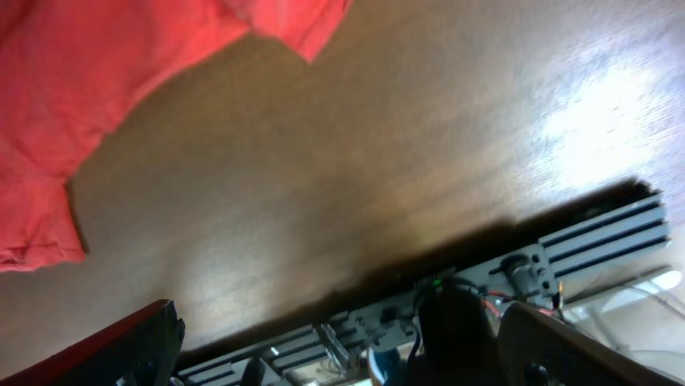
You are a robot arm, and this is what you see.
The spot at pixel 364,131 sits 299 millimetres from the camera.
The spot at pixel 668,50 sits 256 millimetres from the camera.
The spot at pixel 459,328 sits 290 millimetres from the camera.
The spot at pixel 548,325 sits 76 millimetres from the camera.
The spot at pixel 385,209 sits 332 millimetres from the camera.
